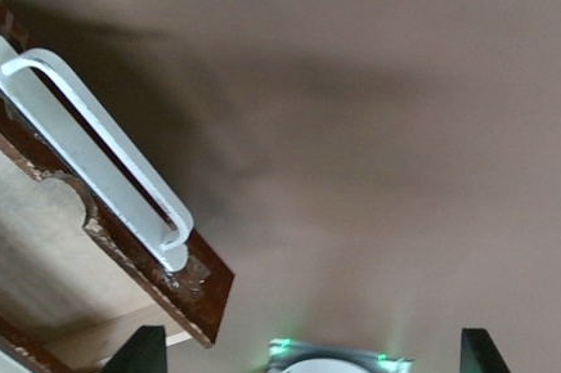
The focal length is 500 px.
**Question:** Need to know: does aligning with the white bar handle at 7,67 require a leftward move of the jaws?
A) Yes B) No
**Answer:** A

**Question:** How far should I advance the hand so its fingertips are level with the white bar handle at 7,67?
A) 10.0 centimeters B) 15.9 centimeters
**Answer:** B

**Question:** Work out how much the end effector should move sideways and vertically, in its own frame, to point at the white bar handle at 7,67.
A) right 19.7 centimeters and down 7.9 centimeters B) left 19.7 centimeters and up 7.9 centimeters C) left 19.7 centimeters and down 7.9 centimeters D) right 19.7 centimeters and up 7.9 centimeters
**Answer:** B

